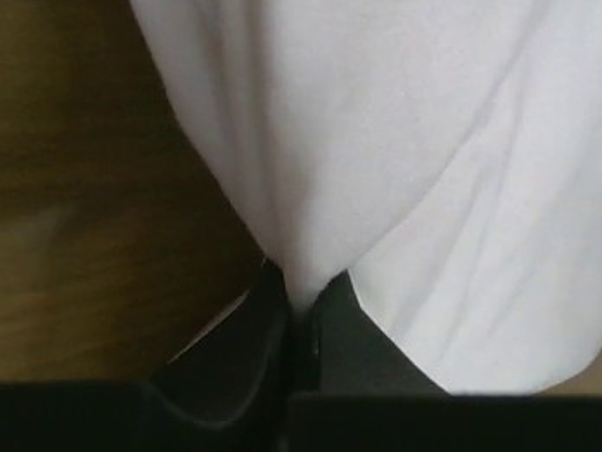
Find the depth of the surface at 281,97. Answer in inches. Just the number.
5
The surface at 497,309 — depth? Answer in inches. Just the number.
11
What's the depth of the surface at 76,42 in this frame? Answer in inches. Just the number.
6
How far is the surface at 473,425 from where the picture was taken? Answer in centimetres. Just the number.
3
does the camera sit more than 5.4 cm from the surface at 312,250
Yep.
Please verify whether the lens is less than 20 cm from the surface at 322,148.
Yep.
